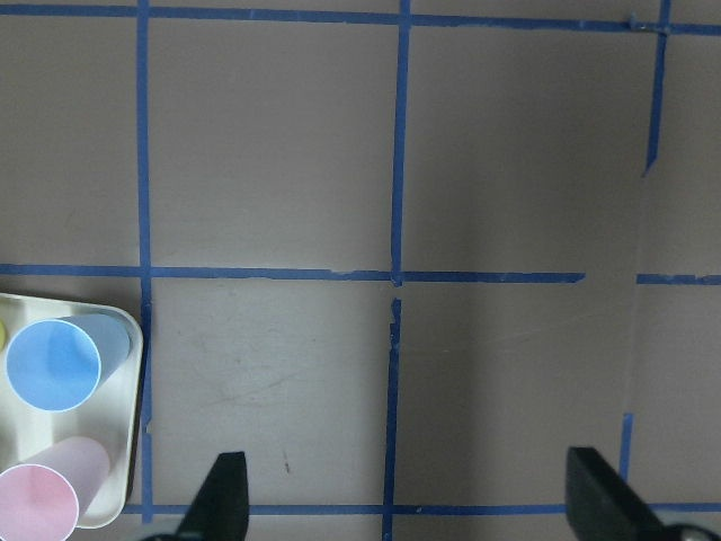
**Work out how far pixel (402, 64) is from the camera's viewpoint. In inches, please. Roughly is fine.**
Around 19in.

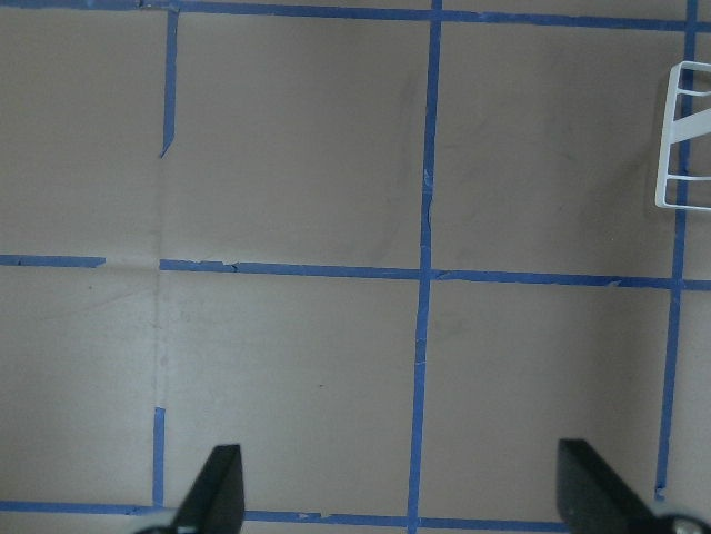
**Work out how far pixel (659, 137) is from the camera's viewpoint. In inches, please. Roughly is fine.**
Around 19in.

